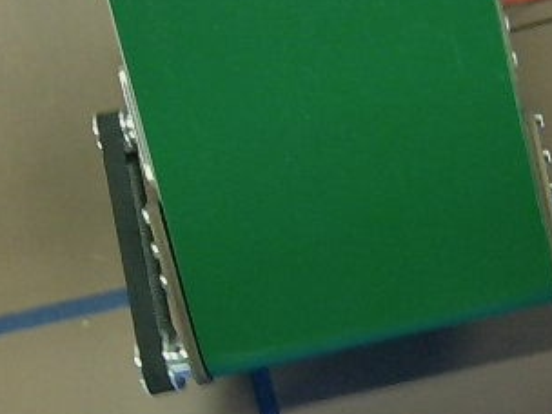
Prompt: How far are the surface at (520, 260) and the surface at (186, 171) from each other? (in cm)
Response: Around 14.0 cm

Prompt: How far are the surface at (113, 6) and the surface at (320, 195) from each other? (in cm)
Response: Around 11.2 cm

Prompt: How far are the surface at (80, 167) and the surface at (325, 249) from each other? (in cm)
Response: Around 14.4 cm

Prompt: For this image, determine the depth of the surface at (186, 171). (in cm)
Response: Around 34.5 cm

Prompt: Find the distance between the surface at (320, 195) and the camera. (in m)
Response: Around 0.343 m

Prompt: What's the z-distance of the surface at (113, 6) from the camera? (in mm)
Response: Around 335 mm

